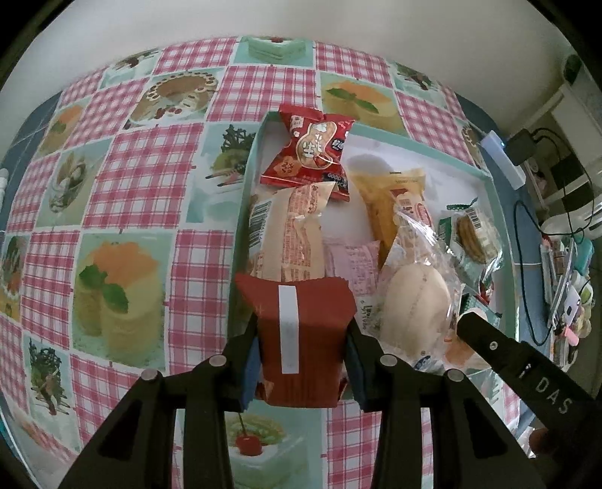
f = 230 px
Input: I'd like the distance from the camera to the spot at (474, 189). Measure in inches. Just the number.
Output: 9.3
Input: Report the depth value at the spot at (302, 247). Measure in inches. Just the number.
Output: 5.3
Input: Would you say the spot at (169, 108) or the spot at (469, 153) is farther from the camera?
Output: spot at (469, 153)
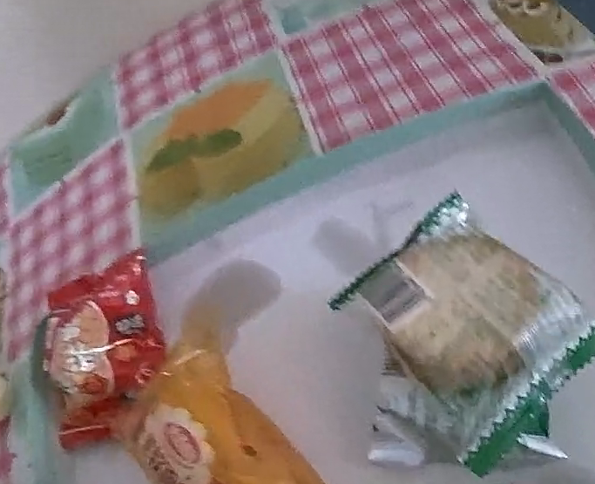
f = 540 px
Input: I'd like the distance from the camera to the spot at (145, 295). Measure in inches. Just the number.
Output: 10.2
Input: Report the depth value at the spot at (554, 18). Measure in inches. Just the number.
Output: 11.2
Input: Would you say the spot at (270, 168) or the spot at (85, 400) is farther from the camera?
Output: spot at (270, 168)
